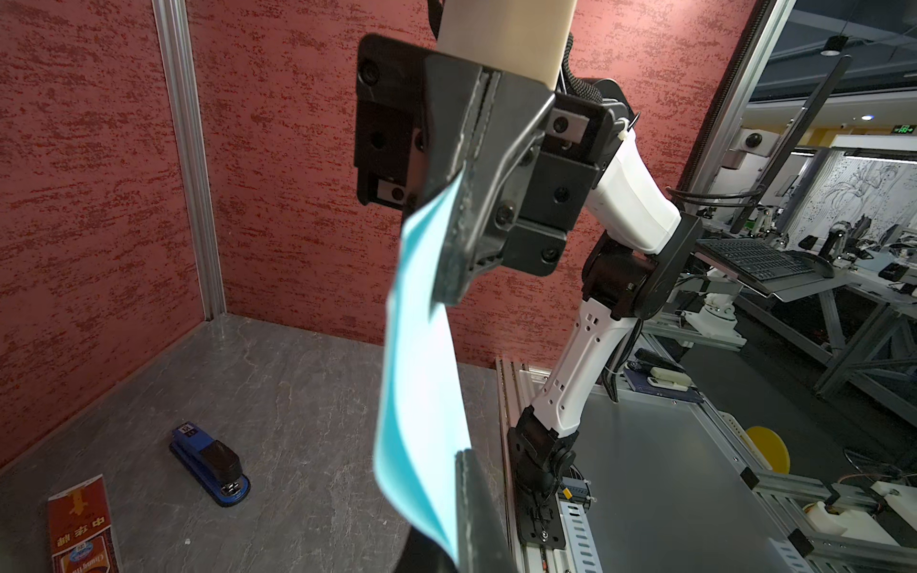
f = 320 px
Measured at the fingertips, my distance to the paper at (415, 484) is 1.4 inches.
